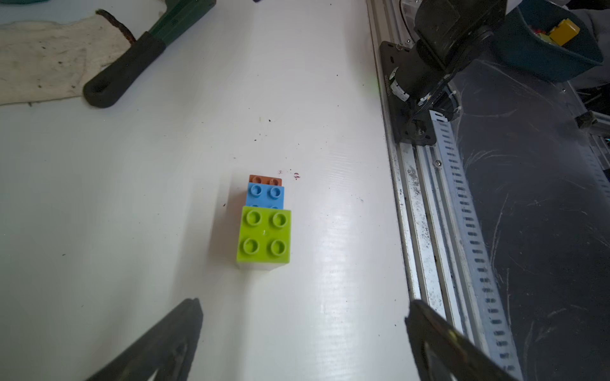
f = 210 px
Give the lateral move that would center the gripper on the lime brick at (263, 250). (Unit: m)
Approximately 0.026 m to the left.
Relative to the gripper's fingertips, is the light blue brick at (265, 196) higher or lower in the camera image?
The light blue brick at (265, 196) is higher in the camera image.
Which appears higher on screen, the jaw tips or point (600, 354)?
In the photo, the jaw tips appear higher than point (600, 354).
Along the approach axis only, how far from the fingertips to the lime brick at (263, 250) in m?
Still 0.043 m.
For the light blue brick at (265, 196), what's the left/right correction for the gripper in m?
Around 0.034 m to the left.
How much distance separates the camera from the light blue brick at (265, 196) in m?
Roughly 0.189 m.
